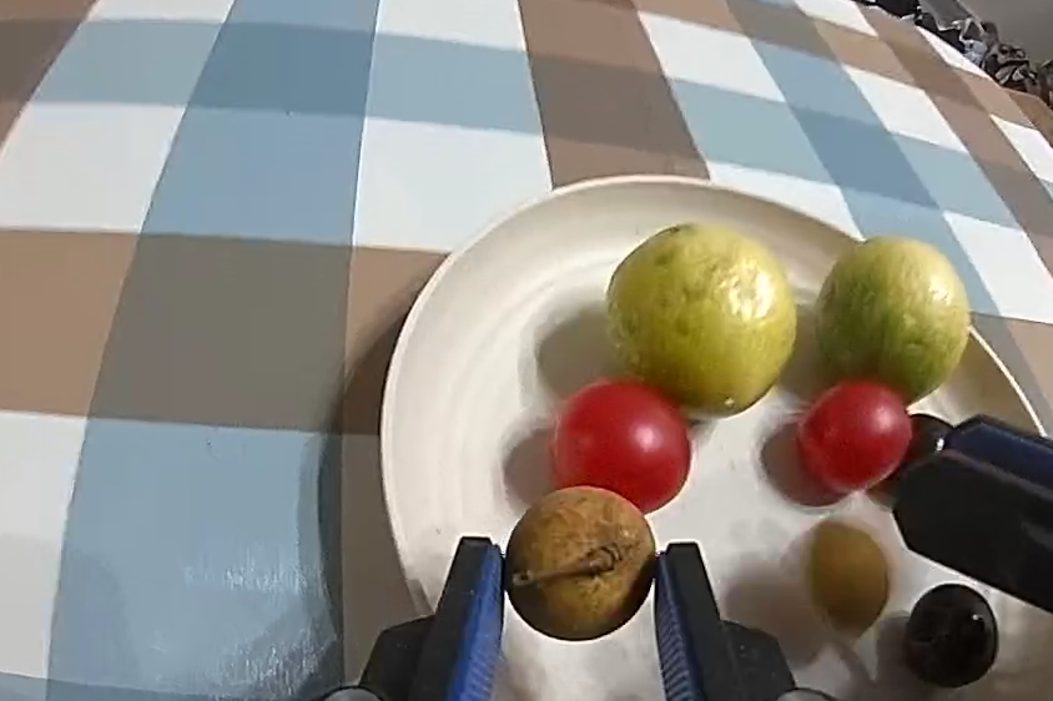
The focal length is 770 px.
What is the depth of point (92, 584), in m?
0.136
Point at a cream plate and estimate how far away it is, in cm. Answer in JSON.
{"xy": [449, 382], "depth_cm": 17.8}
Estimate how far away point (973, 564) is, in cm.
11.9
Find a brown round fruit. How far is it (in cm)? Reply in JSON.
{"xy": [580, 544], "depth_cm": 11.8}
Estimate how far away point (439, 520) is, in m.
0.155
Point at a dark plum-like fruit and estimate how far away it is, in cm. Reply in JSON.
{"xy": [951, 634], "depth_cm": 16.4}
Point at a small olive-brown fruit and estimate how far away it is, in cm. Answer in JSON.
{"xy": [849, 575], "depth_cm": 18.5}
